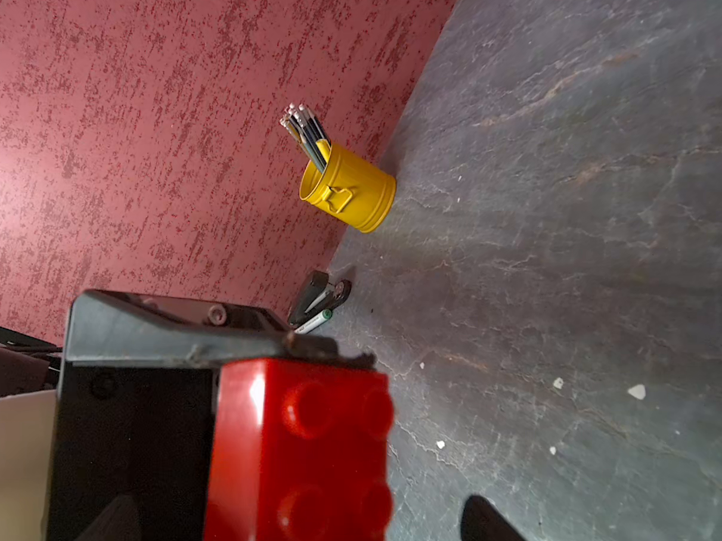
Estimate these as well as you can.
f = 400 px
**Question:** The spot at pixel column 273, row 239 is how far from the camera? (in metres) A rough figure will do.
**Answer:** 0.75 metres

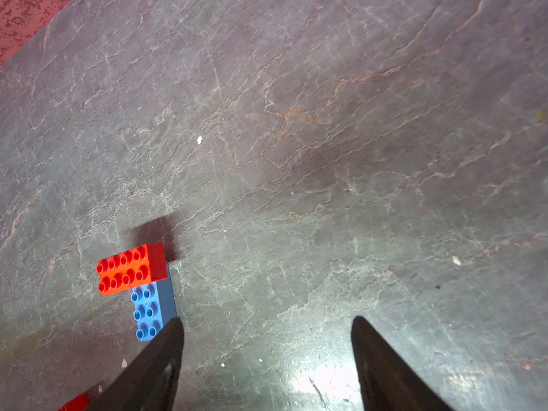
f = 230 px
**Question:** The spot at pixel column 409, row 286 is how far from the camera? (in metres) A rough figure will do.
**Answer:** 0.17 metres

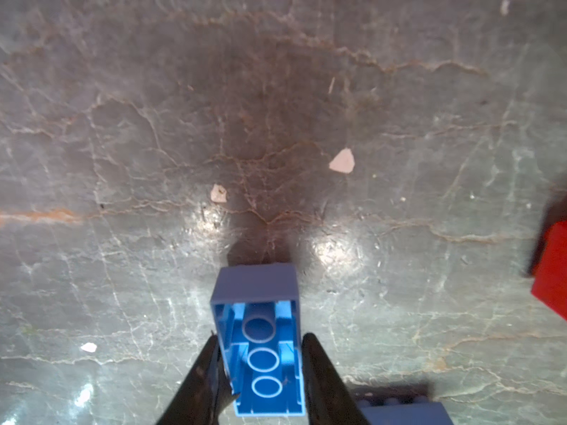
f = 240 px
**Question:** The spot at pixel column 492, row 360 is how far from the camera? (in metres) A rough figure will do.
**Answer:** 0.13 metres

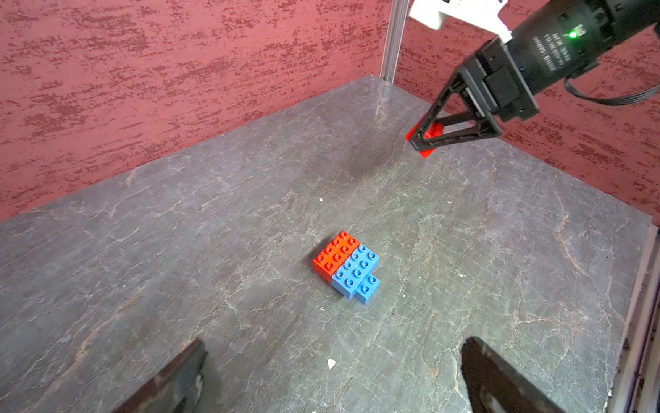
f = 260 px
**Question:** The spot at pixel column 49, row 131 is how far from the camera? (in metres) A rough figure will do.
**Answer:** 0.39 metres

